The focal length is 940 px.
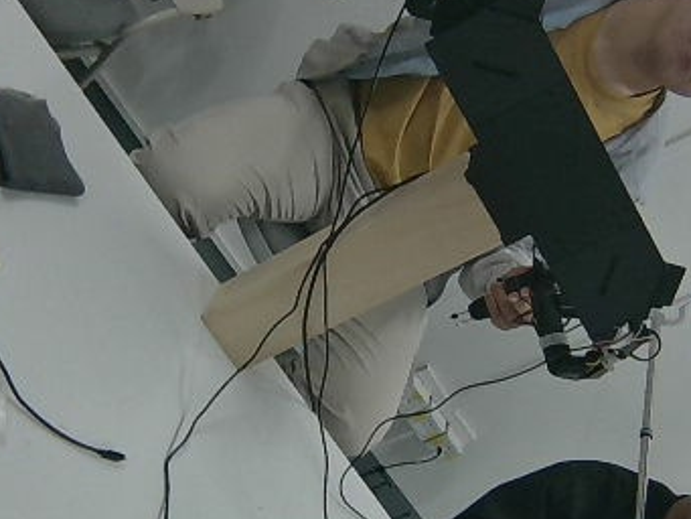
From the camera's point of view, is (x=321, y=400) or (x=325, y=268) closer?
(x=325, y=268)

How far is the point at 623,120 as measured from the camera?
139.4 centimetres

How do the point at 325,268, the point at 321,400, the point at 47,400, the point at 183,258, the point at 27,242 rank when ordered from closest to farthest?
the point at 47,400
the point at 27,242
the point at 325,268
the point at 183,258
the point at 321,400

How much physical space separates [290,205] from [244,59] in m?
1.082

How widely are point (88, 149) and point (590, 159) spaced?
0.603 m

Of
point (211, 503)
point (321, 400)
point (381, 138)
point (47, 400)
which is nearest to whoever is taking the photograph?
point (47, 400)

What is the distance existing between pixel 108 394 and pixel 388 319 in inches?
23.75

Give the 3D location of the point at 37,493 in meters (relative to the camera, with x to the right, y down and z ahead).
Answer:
(-0.281, 0.214, 0.866)

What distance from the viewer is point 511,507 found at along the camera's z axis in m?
1.791

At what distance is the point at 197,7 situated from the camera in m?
2.029

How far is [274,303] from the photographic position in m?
1.196

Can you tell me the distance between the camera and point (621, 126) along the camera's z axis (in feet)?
4.592

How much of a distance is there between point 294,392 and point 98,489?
452mm

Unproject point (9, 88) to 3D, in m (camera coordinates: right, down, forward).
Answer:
(-0.374, -0.191, 1.064)

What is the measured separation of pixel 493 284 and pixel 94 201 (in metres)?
0.569

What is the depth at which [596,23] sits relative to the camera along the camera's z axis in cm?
137.5

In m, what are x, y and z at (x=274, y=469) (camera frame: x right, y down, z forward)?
(-0.092, 0.273, 1.225)

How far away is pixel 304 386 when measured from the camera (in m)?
1.408

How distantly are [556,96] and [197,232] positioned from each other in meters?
0.571

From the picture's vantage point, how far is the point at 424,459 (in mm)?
2839

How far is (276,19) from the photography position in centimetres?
241.6

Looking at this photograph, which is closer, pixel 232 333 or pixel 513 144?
pixel 513 144

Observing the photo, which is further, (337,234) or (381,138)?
(381,138)
